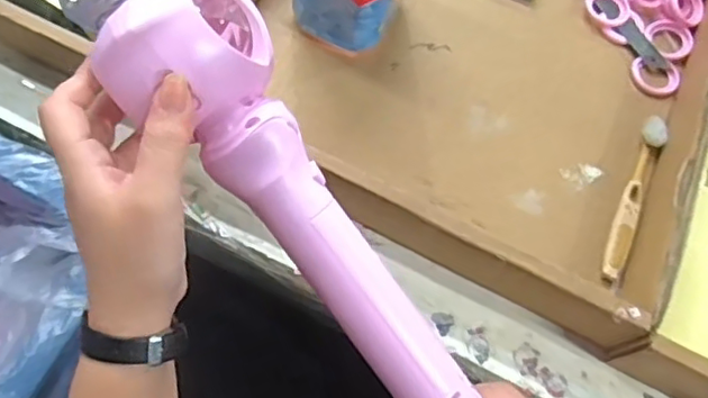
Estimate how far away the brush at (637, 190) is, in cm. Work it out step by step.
Opposite edges: (659, 117), (606, 284)
Physical size across the view ≈ 12.5 cm
Size in the image = √((659 - 606)² + (284 - 117)²) = 175 px
Focal length ≈ 680 px
Depth = focal length · physical size / size in the image = 680 · 12.5 / 175 = 48.6 cm
